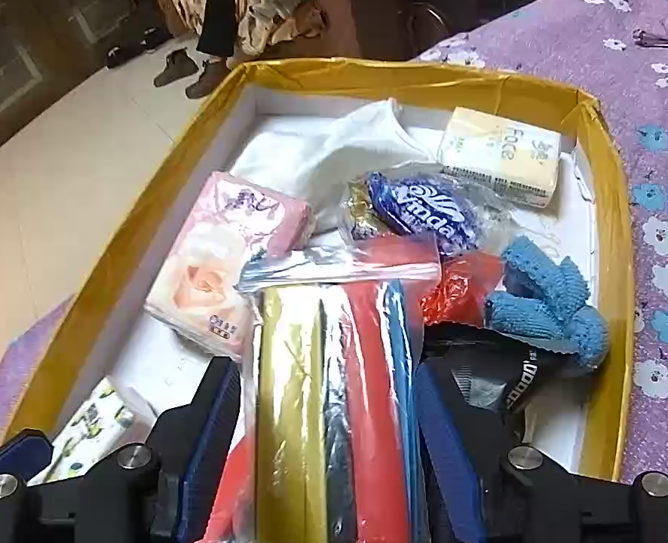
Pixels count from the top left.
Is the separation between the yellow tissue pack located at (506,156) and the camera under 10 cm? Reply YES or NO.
NO

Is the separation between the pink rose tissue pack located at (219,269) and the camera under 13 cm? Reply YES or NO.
NO

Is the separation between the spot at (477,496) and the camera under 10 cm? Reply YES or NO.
YES

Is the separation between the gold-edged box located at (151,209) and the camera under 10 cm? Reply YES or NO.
NO

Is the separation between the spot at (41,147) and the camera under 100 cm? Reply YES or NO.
NO

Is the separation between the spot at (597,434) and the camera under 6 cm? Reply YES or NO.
NO

